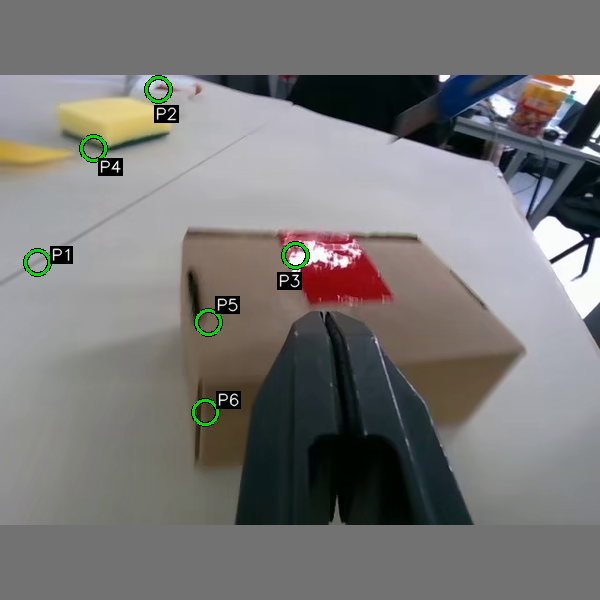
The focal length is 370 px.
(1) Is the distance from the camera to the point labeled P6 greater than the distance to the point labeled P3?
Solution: no
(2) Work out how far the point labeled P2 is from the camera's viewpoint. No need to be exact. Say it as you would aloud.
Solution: twenty-four inches
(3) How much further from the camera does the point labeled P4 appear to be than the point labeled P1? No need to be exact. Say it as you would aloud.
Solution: six inches
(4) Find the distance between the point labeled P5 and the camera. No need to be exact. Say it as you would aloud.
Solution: five inches
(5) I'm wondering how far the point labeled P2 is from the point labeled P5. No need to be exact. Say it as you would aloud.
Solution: twenty-four inches
